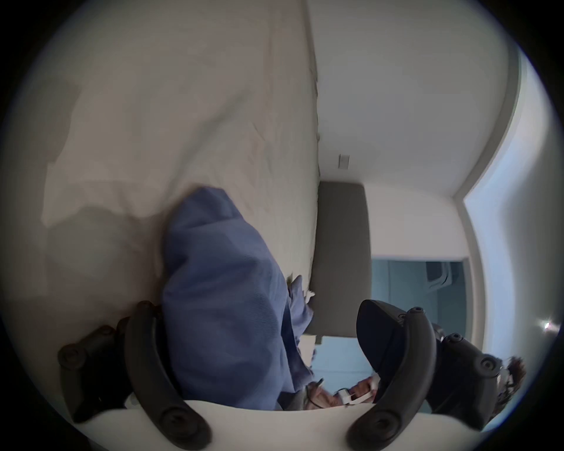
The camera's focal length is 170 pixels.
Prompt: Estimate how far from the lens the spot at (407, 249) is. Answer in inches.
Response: about 51.0 inches

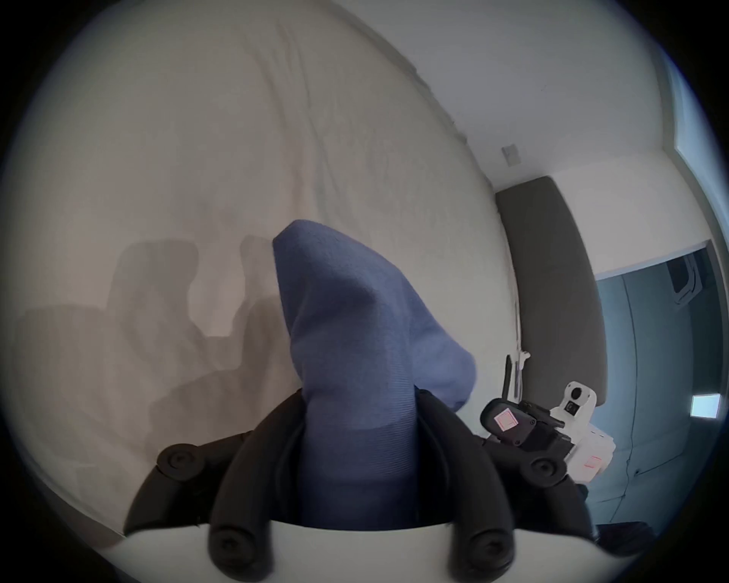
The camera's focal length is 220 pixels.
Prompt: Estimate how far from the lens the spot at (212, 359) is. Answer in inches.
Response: about 3.6 inches

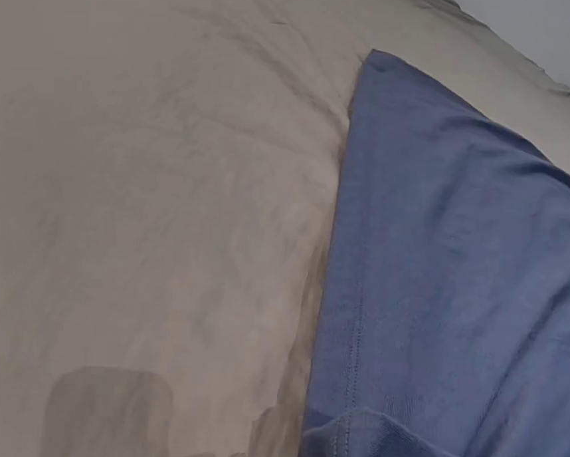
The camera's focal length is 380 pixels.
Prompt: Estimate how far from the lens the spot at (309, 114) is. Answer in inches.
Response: about 11.5 inches

